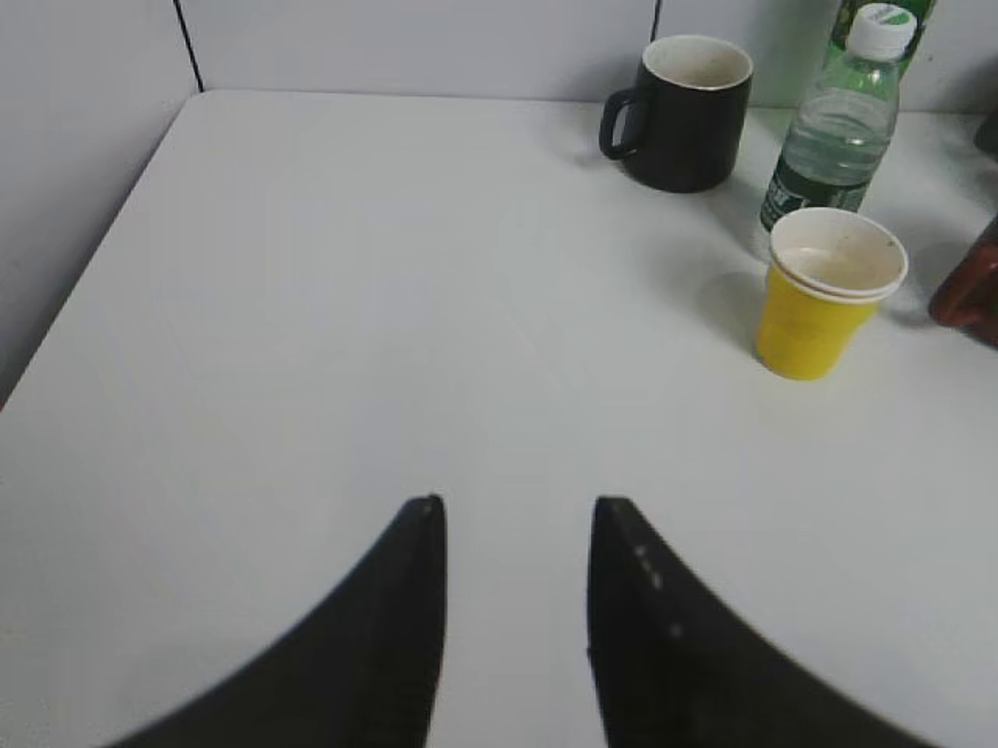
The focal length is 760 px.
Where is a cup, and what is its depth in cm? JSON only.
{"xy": [688, 100], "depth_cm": 53.9}
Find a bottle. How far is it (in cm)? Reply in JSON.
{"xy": [839, 133], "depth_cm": 46.7}
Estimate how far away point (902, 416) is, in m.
0.446
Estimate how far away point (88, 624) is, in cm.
34.5
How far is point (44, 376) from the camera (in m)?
0.445
